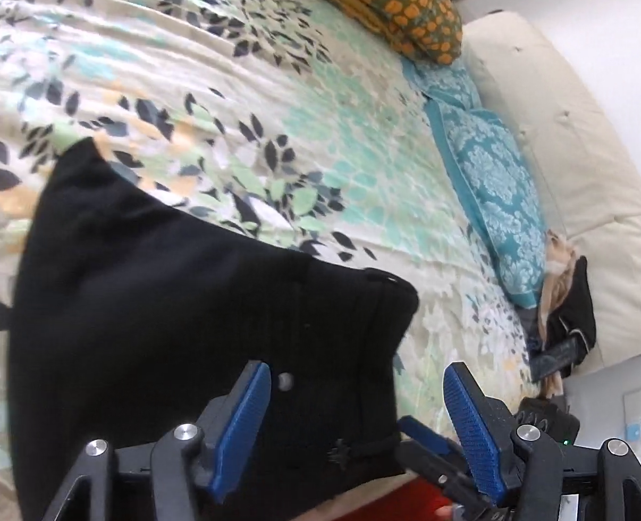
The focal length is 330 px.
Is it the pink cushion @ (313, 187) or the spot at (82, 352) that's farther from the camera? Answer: I can't answer that: there isn't a pink cushion in the photo.
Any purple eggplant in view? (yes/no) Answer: no
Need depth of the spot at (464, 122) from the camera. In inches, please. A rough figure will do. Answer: 35 inches
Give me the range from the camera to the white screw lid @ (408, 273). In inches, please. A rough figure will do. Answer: I can't find the white screw lid in this picture.
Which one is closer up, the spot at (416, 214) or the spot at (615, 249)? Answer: the spot at (416, 214)
